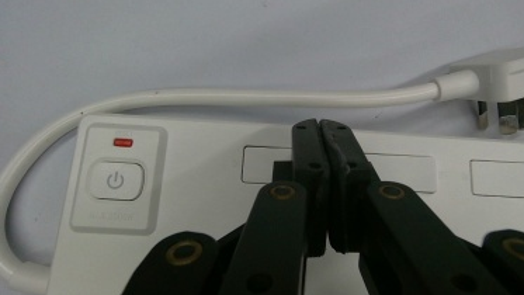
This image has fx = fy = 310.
[request] Suppose someone rolled the plug directly at the power strip. Would it head toward the right or left of the photo?
[reply] left
[request] If a grasp were aimed at the exact centre of this view, on which side of the power strip would the gripper close, right or left?
[reply] right
[request] If a person has spotted the plug, is looking rightward in the picture the right advice for finding the power button @ (117,179)?
[reply] no
[request] Suppose someone pokes the power button @ (117,179) so it slides left in the picture; does it go away from the centre or toward the centre of the frame?
[reply] away from the centre
